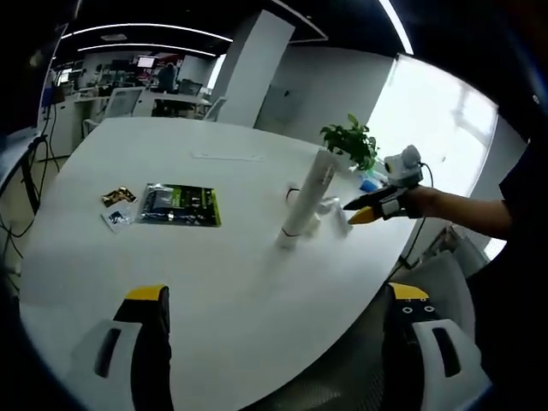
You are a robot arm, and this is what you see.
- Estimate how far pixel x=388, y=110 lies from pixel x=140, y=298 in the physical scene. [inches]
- roughly 116.6 in
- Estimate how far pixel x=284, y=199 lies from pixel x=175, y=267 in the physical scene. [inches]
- roughly 13.3 in
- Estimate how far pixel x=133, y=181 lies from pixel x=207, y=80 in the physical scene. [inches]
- roughly 245.2 in
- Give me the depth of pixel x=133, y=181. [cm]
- roughly 30.8 cm
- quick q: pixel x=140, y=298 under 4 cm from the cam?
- nope
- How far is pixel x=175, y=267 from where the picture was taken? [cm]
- roughly 21.4 cm
